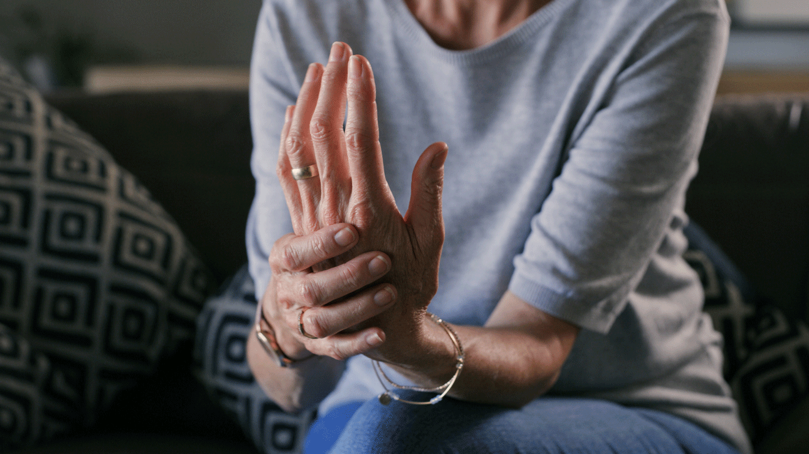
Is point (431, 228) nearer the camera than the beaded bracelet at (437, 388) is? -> Yes
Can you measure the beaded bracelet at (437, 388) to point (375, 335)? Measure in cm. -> 8.4 centimeters
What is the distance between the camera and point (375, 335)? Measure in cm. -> 38.8 centimeters
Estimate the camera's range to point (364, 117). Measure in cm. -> 36.6 centimeters
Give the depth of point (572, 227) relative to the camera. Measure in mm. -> 480 millimeters
